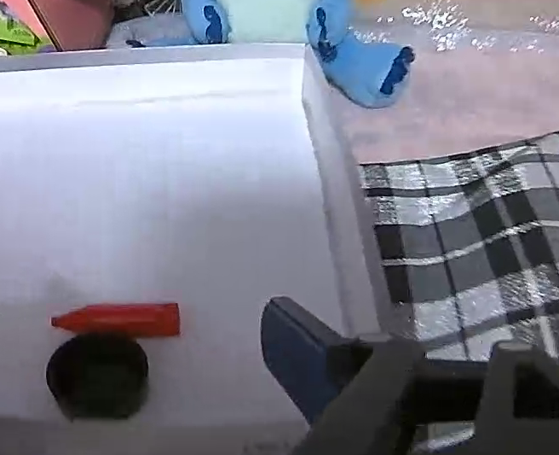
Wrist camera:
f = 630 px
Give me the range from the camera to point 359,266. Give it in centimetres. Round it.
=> 22 centimetres
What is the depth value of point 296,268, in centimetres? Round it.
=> 25 centimetres
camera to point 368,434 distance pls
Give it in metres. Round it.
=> 0.07 metres
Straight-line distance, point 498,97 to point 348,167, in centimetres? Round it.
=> 15 centimetres
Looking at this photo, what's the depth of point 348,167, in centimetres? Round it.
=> 26 centimetres
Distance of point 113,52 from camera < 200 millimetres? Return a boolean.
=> false
